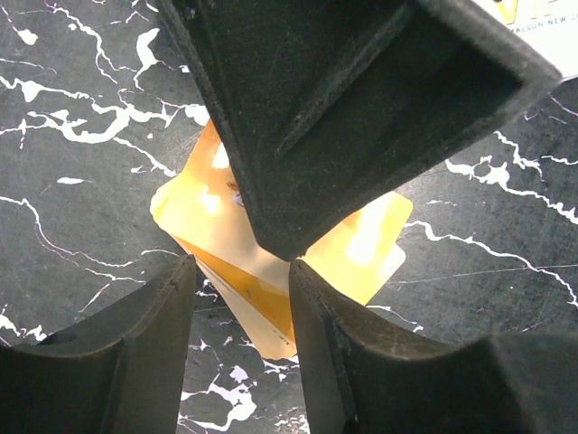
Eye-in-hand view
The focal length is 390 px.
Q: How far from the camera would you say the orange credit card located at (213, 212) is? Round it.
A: 15 cm
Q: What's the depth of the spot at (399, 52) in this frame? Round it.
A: 7 cm
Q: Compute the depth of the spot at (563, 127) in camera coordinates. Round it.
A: 17 cm
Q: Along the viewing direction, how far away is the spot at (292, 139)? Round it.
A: 9 cm
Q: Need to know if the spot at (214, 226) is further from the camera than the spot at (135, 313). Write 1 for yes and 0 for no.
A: 1
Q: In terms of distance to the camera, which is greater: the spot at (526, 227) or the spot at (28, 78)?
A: the spot at (526, 227)
